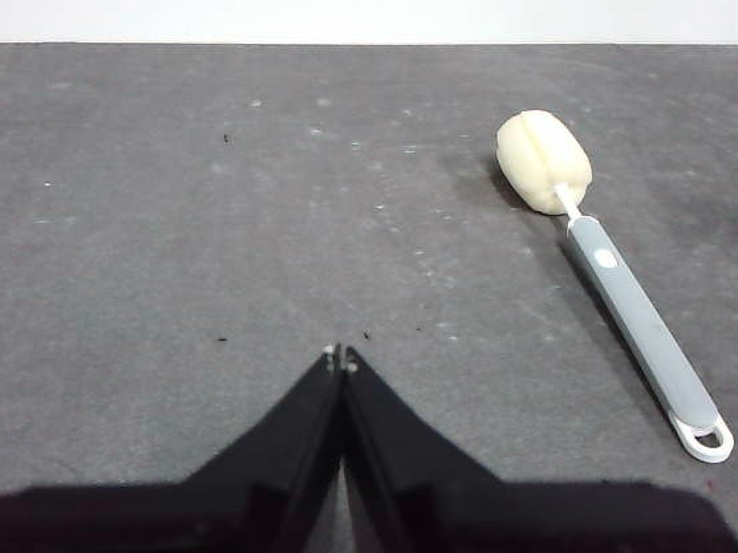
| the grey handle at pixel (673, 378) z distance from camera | 27.5 centimetres |
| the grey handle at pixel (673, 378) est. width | 2.0 centimetres |
